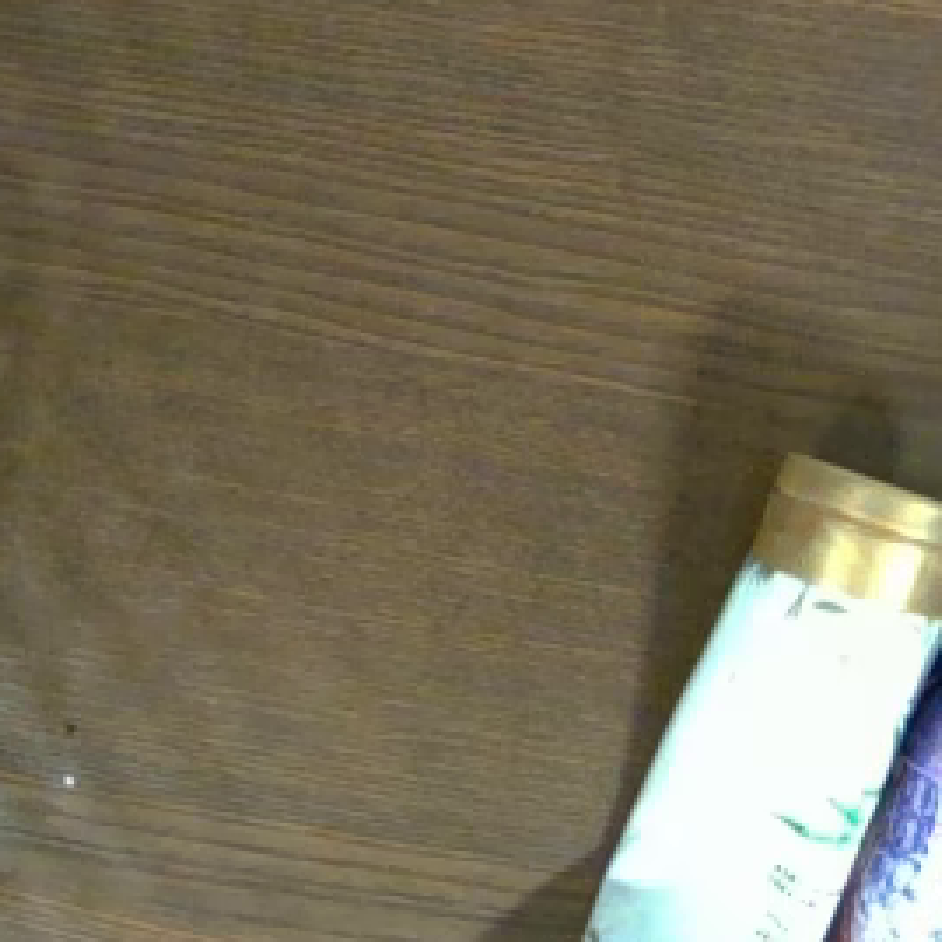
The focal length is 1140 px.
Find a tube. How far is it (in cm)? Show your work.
Pixel: (740, 842)
Opposite edges: (635, 811), (834, 898)
Size in pixels = sqrt((834 - 635)^2 + (898 - 811)^2) = 217 px
Real size: about 5.5 cm
Depth = focal length * real size / size in pixels = 1140 * 5.5 / 217 = 28.9 cm
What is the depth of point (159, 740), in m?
0.33
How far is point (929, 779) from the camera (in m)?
0.26
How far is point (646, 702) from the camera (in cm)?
31.2
